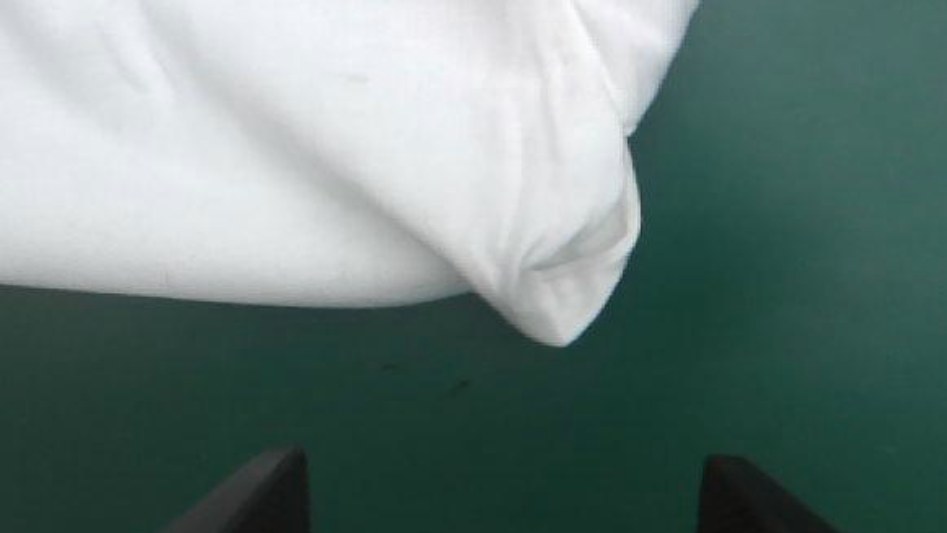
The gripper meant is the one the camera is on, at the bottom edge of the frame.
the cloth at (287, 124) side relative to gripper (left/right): left
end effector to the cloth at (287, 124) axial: 8.1 cm
